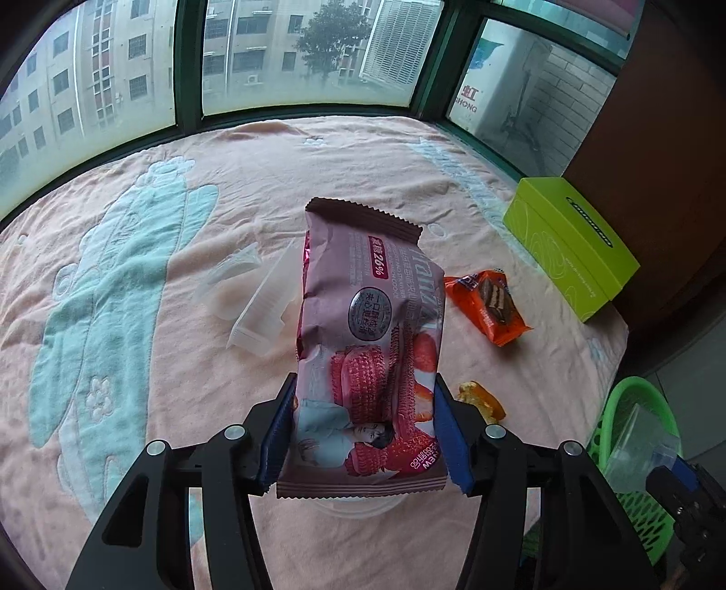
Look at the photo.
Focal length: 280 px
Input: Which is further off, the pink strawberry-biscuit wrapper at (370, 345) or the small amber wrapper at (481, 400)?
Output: small amber wrapper
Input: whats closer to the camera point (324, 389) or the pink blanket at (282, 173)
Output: point (324, 389)
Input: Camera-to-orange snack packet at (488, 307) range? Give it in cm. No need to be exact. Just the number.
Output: 24
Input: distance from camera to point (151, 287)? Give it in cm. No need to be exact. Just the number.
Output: 21
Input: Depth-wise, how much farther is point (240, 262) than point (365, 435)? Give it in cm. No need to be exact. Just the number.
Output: 8
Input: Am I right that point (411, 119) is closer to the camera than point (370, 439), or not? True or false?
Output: false
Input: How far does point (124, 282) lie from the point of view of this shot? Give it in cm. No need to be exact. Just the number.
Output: 20
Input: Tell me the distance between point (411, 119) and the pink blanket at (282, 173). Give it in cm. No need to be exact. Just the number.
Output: 44
